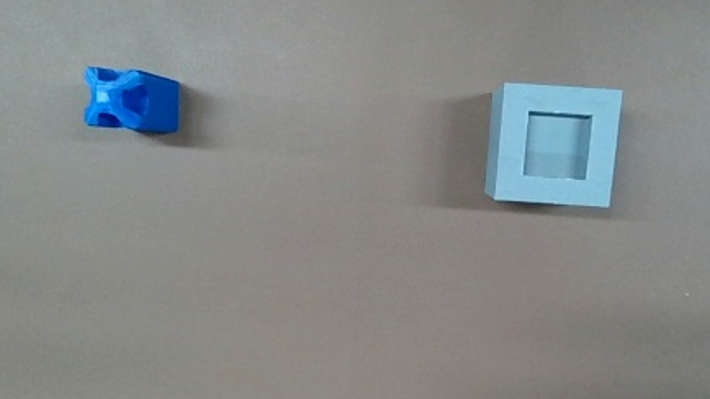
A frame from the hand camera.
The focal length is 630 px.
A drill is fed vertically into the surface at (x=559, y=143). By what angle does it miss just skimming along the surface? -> about 89°
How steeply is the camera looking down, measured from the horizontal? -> about 84°
